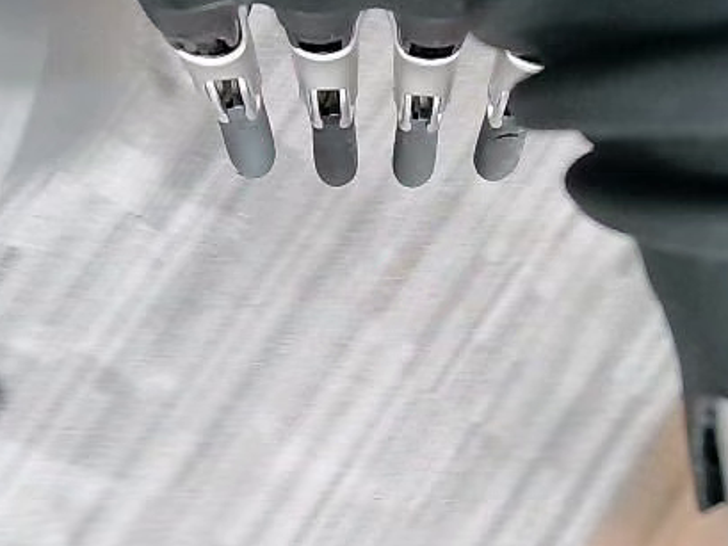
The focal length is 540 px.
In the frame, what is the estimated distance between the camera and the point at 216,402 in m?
0.633

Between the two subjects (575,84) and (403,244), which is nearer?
(575,84)

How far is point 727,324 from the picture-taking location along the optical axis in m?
0.066

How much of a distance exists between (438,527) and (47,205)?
24.32 inches

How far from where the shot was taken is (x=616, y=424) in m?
0.772

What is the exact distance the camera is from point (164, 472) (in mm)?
633

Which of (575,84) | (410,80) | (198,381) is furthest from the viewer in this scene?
(198,381)

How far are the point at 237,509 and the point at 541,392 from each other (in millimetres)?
424

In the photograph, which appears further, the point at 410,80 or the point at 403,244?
the point at 403,244

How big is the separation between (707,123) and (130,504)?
70.5 cm

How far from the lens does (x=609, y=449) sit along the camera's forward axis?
778mm

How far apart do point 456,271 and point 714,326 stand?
60.2cm

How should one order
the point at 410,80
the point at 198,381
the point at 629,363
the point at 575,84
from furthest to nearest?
the point at 629,363 → the point at 198,381 → the point at 410,80 → the point at 575,84

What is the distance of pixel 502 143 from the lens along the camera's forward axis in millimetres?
148

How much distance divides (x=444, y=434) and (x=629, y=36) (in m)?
0.699

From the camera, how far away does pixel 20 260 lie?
1.773 feet

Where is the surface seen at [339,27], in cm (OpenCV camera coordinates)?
(-0.5, -5.4, 11.8)

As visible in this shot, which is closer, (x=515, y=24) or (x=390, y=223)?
(x=515, y=24)

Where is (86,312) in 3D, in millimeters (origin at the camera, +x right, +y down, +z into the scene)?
(-284, 41, 570)

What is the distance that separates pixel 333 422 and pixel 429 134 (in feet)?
1.831

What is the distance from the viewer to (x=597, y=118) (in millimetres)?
64

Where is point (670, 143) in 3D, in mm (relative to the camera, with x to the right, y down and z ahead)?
(37, -15, 62)

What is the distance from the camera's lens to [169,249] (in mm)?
580
